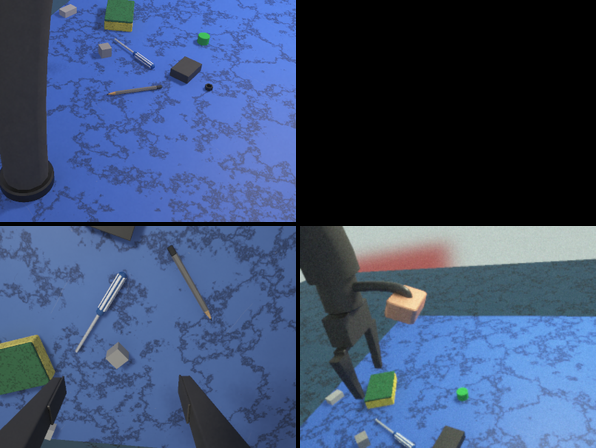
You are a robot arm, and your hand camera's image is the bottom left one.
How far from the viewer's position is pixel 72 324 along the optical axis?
0.340 meters

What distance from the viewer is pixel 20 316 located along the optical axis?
1.079ft

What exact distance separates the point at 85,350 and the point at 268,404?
1.088 ft

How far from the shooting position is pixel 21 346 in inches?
12.40

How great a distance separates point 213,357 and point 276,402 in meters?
0.153

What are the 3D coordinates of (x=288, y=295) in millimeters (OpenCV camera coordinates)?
(200, -60, 346)

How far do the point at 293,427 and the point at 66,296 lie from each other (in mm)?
467

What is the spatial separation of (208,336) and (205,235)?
146mm

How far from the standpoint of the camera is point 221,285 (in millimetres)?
332

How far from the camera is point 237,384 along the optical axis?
1.334ft

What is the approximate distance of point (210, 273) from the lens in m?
0.324

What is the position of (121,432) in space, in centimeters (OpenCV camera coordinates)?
(-5.1, 17.7, 43.6)

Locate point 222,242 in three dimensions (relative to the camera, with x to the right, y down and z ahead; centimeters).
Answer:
(9.7, -12.4, 30.8)

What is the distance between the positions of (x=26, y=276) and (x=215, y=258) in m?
0.257

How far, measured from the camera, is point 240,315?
354mm

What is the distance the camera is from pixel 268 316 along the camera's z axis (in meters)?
0.357

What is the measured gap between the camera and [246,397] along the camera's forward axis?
0.420 m
